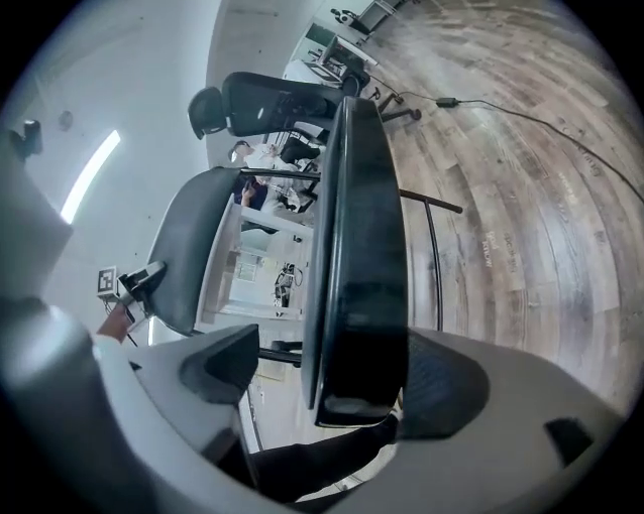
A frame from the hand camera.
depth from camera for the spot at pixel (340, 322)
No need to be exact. Approximately 9 centimetres
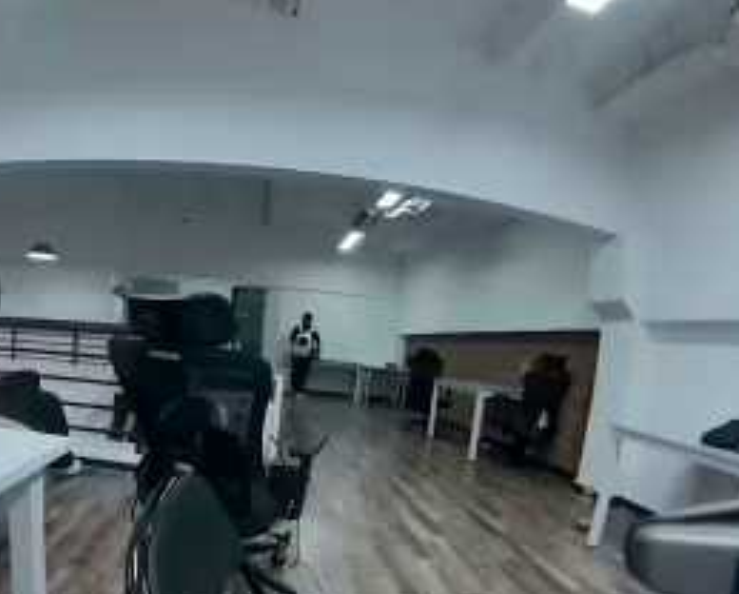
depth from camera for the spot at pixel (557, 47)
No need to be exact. Approximately 359 centimetres
